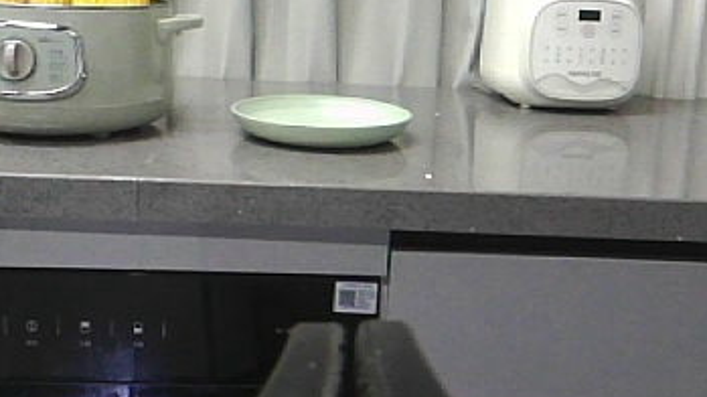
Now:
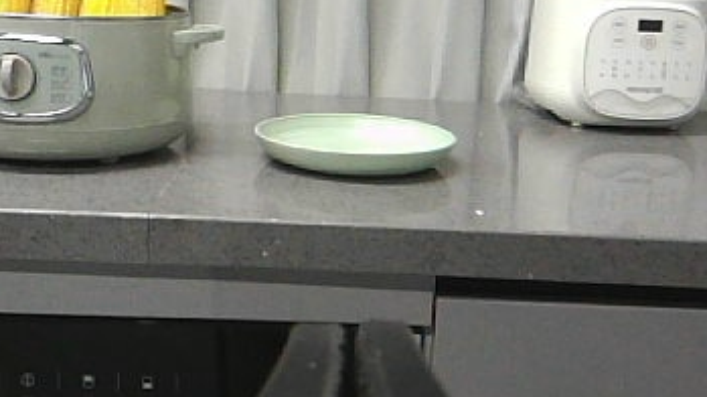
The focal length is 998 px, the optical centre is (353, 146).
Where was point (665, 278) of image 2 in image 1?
[589, 231]
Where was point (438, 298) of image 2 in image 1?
[393, 251]
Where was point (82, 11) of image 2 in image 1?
[74, 1]
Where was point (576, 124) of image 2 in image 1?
[525, 106]
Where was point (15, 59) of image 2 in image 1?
[17, 44]
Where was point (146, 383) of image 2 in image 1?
[137, 328]
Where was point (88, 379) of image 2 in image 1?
[84, 325]
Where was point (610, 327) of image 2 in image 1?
[543, 274]
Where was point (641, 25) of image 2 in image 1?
[581, 15]
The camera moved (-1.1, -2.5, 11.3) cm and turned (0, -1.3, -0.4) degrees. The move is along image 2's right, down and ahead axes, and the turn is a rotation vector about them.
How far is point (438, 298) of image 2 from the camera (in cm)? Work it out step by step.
In image 1: (393, 251)
Lens distortion: small
Without the rotation = (393, 251) rotated by (0, 1.3, 0.4) degrees = (415, 251)
Parallax in y = 251 - 298 = -47 px
Pixels from centre = 251 - 146 = 105 px
Depth = (focal length * move down - pixels from centre * move ahead) / parallax = (998 * (-2.5) - 105 * 11.3) / (-47) = (-2495 - 1186.5) / (-47) = -3681.5 / (-47) = 78.3 cm
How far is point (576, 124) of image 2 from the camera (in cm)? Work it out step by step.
In image 1: (525, 106)
Lens distortion: small
Without the rotation = (525, 106) rotated by (0, 1.3, 0.4) degrees = (549, 107)
Parallax in x = 549 - 576 = -27 px
Pixels from centre = 549 - 353 = 196 px
Depth = (focal length * move right - pixels from centre * move ahead) / parallax = (998 * (-1.1) - 196 * 11.3) / (-27) = (-1097.8 - 2214.8) / (-27) = -3312.6 / (-27) = 122.7 cm
